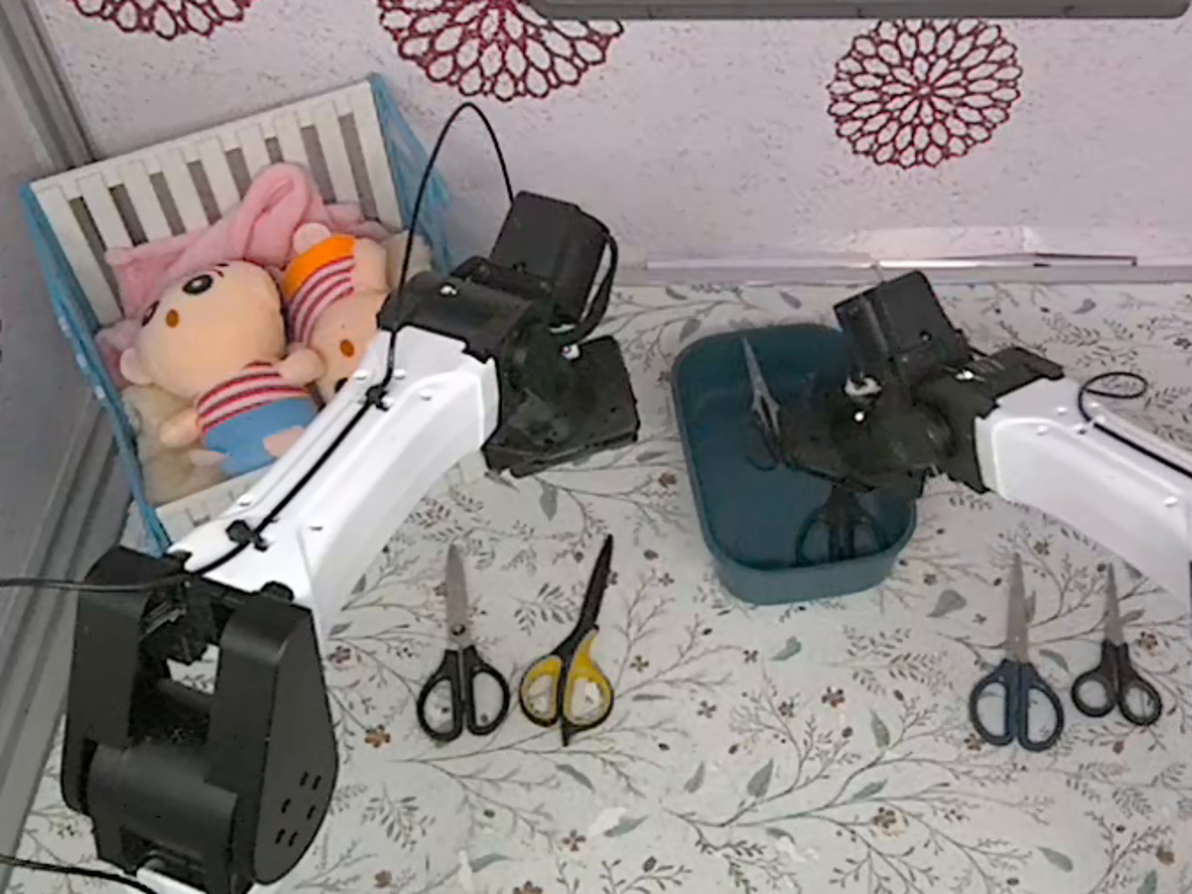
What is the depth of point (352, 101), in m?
1.099
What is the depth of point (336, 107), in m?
1.091
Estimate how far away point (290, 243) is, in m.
1.068
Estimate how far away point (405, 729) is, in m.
0.952
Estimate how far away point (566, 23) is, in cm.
109.5
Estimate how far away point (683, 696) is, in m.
0.972
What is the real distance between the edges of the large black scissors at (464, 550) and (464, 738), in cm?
15.4
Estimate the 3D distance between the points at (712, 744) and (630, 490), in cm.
23.3
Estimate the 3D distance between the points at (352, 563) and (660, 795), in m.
0.429
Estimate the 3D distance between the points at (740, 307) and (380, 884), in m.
0.590
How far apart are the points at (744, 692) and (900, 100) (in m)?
0.543
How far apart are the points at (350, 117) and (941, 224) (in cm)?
55.7
